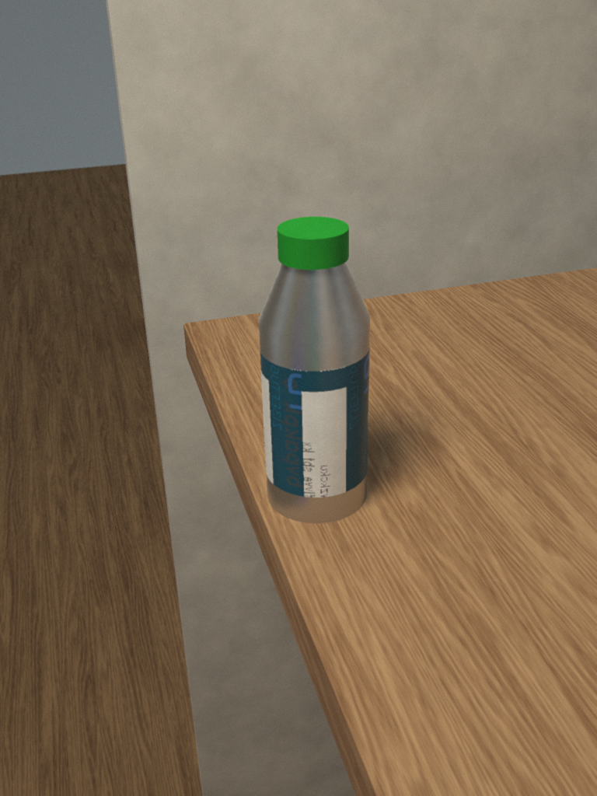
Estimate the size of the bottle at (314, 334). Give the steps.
Real size ≈ 14.0 cm
Endpoints: (314, 216), (314, 522)
Apparent size = 522 − 216 = 306 px
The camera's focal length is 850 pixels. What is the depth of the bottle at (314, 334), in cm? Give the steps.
Depth = focal length × real size / apparent size = 850 × 14.0 / 306 = 38.9 cm
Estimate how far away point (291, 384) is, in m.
0.367
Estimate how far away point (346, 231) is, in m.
0.350
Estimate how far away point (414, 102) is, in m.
0.785
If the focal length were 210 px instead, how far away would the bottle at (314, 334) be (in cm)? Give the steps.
Depth = focal length × real size / apparent size = 210 × 14.0 / 306 = 9.6 cm
